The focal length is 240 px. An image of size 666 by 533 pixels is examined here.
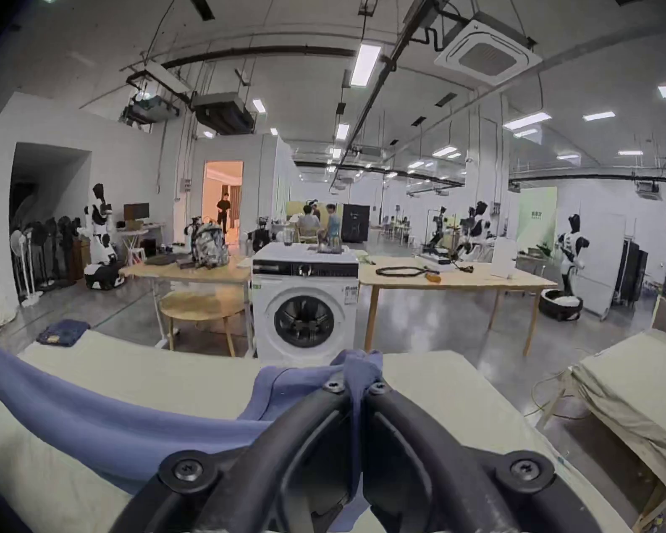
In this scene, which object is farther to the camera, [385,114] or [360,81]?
[385,114]

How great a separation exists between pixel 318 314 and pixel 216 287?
1067mm

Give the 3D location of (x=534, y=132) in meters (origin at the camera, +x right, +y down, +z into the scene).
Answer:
(6.682, -4.632, 5.263)

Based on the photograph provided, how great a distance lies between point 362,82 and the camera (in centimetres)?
327.3

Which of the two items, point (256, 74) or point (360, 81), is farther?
point (256, 74)

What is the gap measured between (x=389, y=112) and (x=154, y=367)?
9.537 meters

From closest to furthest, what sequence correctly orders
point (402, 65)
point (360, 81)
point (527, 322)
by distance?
1. point (527, 322)
2. point (360, 81)
3. point (402, 65)

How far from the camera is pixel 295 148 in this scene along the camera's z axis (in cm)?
810.2

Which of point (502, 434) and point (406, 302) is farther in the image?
point (406, 302)

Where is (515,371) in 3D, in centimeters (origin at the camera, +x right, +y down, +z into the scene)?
(150.2, 89.2, 147.4)

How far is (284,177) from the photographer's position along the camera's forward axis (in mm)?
7143

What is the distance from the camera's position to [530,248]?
11.505ft

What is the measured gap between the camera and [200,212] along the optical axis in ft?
18.848

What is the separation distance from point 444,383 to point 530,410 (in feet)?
3.783

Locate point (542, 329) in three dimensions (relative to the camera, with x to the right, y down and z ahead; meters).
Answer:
(2.624, 0.799, 2.162)

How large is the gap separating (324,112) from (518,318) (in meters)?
8.600

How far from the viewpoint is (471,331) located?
226.4cm

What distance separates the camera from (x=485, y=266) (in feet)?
6.291

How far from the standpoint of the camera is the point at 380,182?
7.795 metres

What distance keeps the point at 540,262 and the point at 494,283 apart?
2.955 meters

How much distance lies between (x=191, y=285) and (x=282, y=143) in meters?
5.739

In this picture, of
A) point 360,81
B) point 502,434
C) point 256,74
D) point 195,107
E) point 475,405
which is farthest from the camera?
point 256,74

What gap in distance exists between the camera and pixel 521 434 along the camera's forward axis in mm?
412
